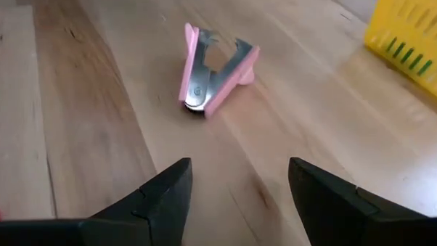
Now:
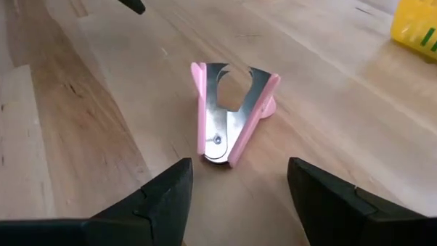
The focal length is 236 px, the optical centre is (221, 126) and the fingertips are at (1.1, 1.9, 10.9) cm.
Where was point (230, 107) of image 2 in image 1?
[213, 68]
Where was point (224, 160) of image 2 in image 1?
[201, 108]
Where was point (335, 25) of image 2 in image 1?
[318, 24]
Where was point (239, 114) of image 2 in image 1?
[220, 75]
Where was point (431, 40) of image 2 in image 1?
[393, 48]
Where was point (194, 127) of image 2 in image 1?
[179, 79]
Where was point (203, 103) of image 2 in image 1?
[191, 58]
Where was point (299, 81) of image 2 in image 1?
[279, 63]
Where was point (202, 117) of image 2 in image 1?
[187, 71]
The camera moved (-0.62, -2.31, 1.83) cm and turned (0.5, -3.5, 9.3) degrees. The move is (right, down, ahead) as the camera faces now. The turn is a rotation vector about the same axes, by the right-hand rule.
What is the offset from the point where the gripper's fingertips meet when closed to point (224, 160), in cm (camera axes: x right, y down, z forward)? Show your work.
Match in image 1: (201, 108)
Lens distortion: small
With the camera's turn undone = (201, 108) rotated by (-0.5, 3.5, -9.3) degrees = (213, 112)
Shift in y = 112 - 160 = -48 px
Pixels from centre = 112 - 126 = -14 px
Depth = (focal length * move down - pixels from centre * move ahead) / shift = (236 * (-2.31) - (-14) * 1.83) / (-48) = (-545.16 - (-25.62)) / (-48) = -519.54 / (-48) = 10.8 cm
Right of the camera = (x - centre x) * depth / focal length = (224 - 221) * 10.8 / 236 = 0.1 cm
Down from the camera = (y - centre y) * depth / focal length = (160 - 126) * 10.8 / 236 = 1.6 cm
Offset = (right, down, depth) - fingertips = (0.1, 1.6, 10.8) - (1.1, 1.9, 10.9) = (-1.0, -0.3, -0.1) cm
If I closed now, would that point be between the fingertips? yes
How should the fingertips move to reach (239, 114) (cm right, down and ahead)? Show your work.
Match in image 1: (220, 75)
Lens distortion: small
With the camera's turn undone = (220, 75) rotated by (-0.5, 3.5, -9.3) degrees = (226, 77)
Shift in y = 77 - 114 = -37 px
Pixels from centre = 77 - 126 = -49 px
Depth = (focal length * move down - pixels from centre * move ahead) / shift = (236 * (-2.31) - (-49) * 1.83) / (-37) = (-545.16 - (-89.67)) / (-37) = -455.49 / (-37) = 12.3 cm
Right of the camera = (x - centre x) * depth / focal length = (239 - 221) * 12.3 / 236 = 0.9 cm
Down from the camera = (y - centre y) * depth / focal length = (114 - 126) * 12.3 / 236 = -0.6 cm
Offset = (right, down, depth) - fingertips = (0.9, -0.6, 12.3) - (1.1, 1.9, 10.9) = (-0.2, -2.5, 1.4) cm
If I closed now, would that point be between the fingertips? no
